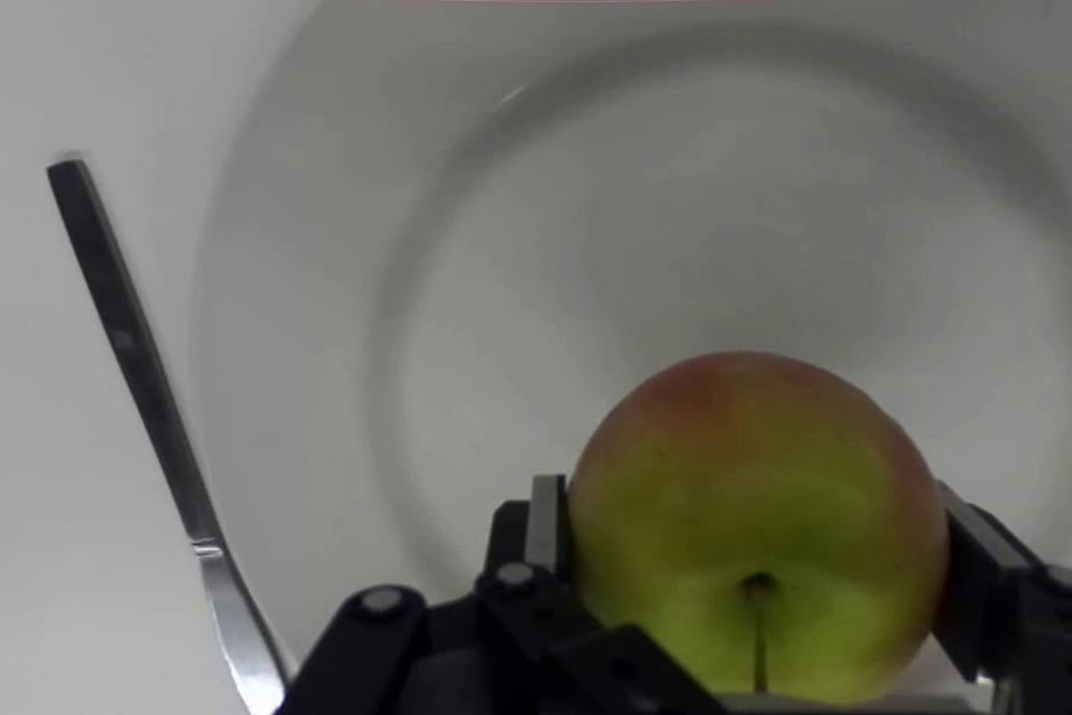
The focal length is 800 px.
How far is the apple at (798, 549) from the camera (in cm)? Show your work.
True size ≈ 6.8 cm
Edge pixels: (601, 423), (928, 632)
Size in the image = √((928 − 601)² + (632 − 423)²) = 388 px
Distance = focal length × true size ÷ size in the image = 800 × 6.8 ÷ 388 = 14.0 cm
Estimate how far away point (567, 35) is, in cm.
17.5
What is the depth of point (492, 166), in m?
0.188
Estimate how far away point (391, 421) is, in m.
0.209
